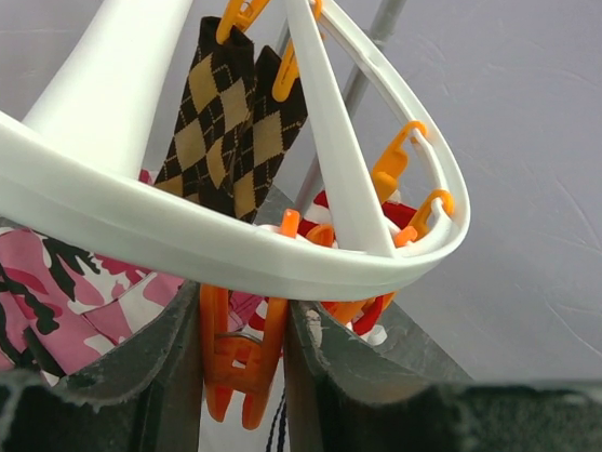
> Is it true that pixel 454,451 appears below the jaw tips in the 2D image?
Yes.
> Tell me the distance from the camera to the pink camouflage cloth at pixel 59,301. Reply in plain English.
The distance from the camera to the pink camouflage cloth at pixel 59,301 is 50.2 cm.
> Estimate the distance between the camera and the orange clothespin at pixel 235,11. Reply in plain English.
The orange clothespin at pixel 235,11 is at a depth of 36.0 cm.
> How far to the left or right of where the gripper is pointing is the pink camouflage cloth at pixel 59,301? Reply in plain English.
With respect to the gripper tips, the lateral displacement of the pink camouflage cloth at pixel 59,301 is 20.2 cm left.
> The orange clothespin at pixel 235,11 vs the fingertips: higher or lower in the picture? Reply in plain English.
In the picture, the orange clothespin at pixel 235,11 appears higher than the fingertips.
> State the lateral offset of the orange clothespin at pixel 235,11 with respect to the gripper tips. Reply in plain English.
The lateral offset of the orange clothespin at pixel 235,11 from the gripper fingertips is 0.8 cm left.
